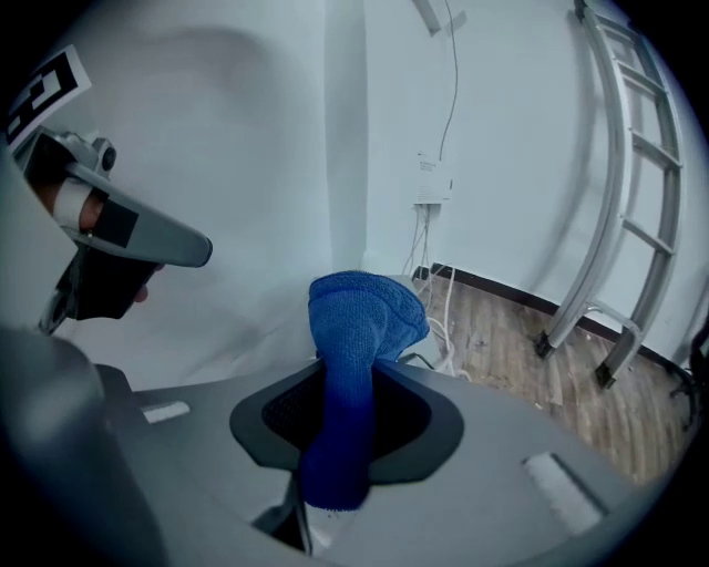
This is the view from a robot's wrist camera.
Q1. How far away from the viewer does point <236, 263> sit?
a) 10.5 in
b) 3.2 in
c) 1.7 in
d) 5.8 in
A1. a) 10.5 in

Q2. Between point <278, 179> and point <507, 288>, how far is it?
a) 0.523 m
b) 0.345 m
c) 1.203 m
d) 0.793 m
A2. c) 1.203 m

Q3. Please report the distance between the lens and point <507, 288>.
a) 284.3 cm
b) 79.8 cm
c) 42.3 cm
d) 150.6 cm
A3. b) 79.8 cm

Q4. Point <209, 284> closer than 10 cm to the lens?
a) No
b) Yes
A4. a) No

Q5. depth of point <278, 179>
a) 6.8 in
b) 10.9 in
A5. b) 10.9 in

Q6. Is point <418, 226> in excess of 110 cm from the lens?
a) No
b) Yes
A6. a) No

